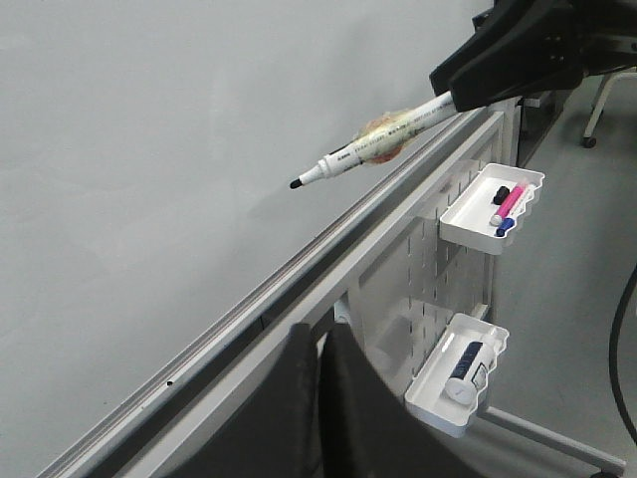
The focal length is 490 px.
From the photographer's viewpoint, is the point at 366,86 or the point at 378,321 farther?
the point at 378,321

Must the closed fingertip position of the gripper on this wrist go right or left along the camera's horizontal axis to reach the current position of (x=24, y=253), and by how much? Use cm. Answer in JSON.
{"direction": "left", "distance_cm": 12.1}

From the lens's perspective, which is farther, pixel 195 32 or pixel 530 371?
pixel 530 371

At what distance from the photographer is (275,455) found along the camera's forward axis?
6.4cm

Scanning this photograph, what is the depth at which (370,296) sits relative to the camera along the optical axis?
0.500 metres

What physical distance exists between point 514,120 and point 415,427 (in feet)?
2.508

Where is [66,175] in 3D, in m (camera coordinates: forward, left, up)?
(0.211, 0.108, 0.019)

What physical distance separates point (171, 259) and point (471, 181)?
0.533 metres

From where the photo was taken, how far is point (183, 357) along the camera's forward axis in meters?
0.292

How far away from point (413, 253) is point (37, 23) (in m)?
0.455

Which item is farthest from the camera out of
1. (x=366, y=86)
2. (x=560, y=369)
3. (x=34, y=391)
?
(x=560, y=369)

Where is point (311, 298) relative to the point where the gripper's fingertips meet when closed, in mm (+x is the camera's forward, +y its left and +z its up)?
(291, 6, -33)

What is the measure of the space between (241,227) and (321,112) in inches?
4.21

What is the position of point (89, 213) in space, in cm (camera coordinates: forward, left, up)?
(22.3, 10.4, 0.3)

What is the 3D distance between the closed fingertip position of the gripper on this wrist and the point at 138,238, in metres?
0.161

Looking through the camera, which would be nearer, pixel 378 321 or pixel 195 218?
pixel 195 218

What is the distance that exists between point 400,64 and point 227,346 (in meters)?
0.284

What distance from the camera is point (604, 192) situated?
1865 millimetres

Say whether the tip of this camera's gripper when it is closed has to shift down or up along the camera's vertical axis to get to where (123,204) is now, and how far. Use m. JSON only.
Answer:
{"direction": "up", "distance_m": 0.040}

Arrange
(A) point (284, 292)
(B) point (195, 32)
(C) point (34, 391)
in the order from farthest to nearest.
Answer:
1. (A) point (284, 292)
2. (B) point (195, 32)
3. (C) point (34, 391)

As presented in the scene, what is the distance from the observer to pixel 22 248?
0.203 meters

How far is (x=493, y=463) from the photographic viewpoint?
3.436 feet

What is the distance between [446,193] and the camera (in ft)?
2.046

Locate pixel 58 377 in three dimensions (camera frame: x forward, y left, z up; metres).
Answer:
(0.228, 0.120, -0.073)

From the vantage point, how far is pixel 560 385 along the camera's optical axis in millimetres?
1181

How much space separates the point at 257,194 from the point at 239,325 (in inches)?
3.45

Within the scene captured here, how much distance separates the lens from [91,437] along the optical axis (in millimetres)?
250
